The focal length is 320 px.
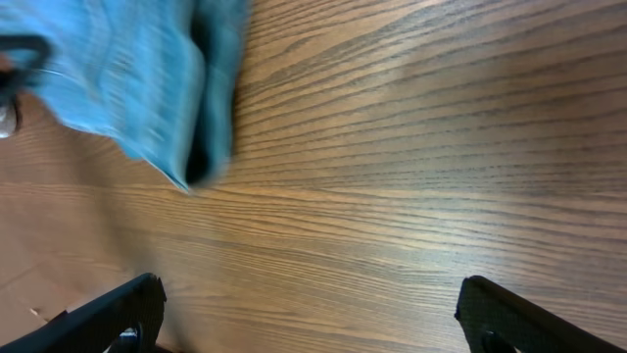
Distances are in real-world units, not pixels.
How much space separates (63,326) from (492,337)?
0.322 feet

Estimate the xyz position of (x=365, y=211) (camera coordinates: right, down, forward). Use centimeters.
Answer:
(4.6, 3.0, 26.3)

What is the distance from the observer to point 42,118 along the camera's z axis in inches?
18.24

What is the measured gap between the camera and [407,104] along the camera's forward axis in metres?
0.211

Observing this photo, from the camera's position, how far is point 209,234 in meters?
0.385

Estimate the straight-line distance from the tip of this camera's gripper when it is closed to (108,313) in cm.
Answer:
5.1

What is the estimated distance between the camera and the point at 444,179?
0.221m

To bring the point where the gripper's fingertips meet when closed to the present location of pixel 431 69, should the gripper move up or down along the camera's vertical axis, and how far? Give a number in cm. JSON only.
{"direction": "up", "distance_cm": 10.0}

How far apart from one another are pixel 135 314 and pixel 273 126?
0.206 metres

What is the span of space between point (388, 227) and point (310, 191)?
0.241ft

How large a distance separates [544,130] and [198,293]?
1.495 feet

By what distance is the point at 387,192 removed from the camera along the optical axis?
0.807 ft

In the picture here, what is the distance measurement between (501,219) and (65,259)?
0.834 metres

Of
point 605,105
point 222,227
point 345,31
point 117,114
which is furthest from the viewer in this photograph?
point 222,227

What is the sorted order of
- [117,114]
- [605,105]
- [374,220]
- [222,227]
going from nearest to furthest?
1. [605,105]
2. [374,220]
3. [117,114]
4. [222,227]

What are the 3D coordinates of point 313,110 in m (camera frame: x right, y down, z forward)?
(0.002, -0.050, 0.246)

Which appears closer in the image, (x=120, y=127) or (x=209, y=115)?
(x=209, y=115)

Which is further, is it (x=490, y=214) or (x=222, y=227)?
(x=222, y=227)

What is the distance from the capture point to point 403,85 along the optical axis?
0.681 ft

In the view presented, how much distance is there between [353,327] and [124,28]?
0.348 metres

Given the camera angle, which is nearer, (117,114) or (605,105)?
(605,105)

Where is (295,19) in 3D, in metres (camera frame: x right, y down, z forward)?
(-0.011, -0.110, 0.223)

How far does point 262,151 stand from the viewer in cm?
28.9

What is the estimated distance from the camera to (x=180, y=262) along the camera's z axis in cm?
44.7

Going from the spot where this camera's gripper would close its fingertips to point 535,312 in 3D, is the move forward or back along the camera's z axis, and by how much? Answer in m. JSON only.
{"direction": "back", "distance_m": 0.027}

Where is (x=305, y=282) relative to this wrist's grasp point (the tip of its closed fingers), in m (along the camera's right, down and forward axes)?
(-0.005, 0.079, 0.243)

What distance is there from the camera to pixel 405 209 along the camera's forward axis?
24.4 centimetres
